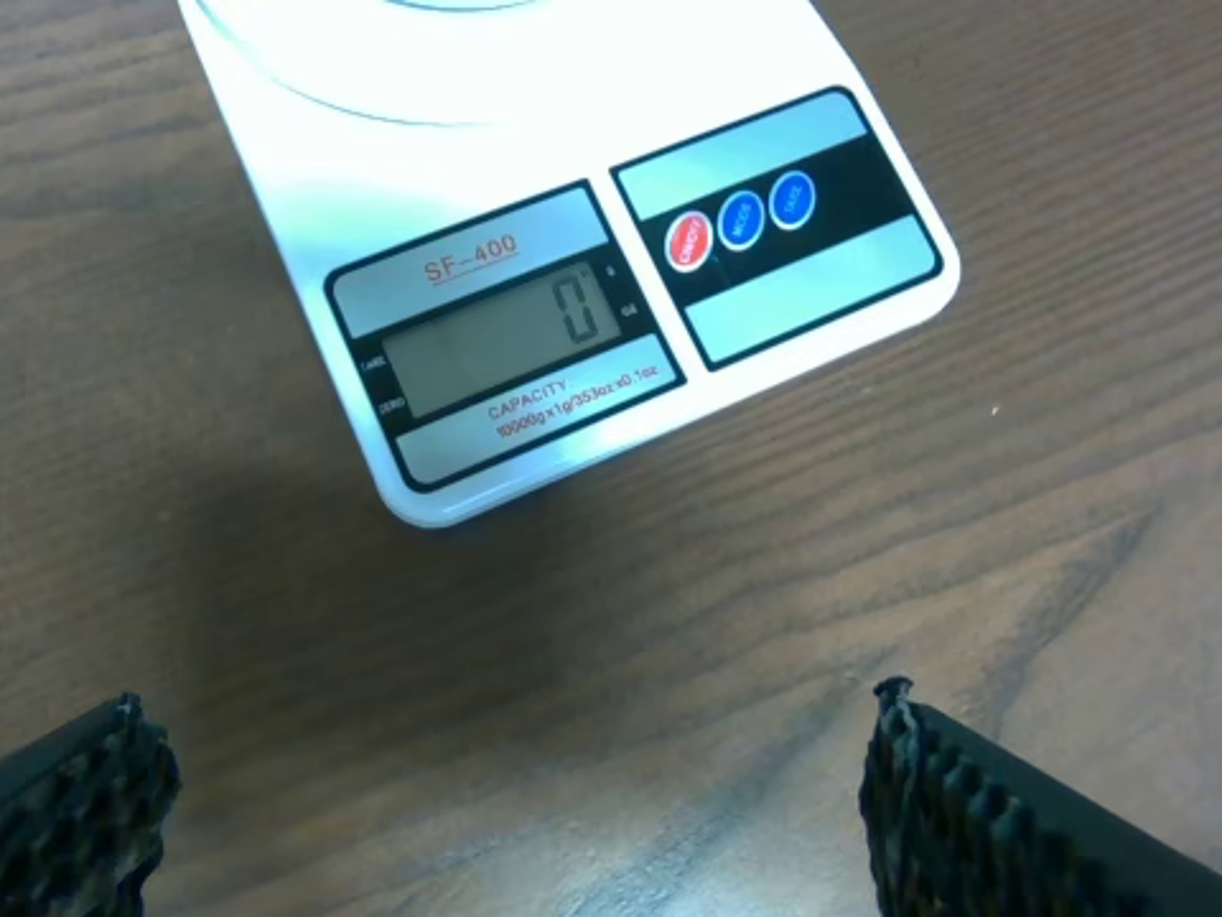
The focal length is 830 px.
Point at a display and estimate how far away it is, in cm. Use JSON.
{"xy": [546, 319], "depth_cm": 19.1}
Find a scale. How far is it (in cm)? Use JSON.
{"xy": [602, 215], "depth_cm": 19.7}
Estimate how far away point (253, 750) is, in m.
0.177
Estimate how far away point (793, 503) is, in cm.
19.7
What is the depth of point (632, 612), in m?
0.189
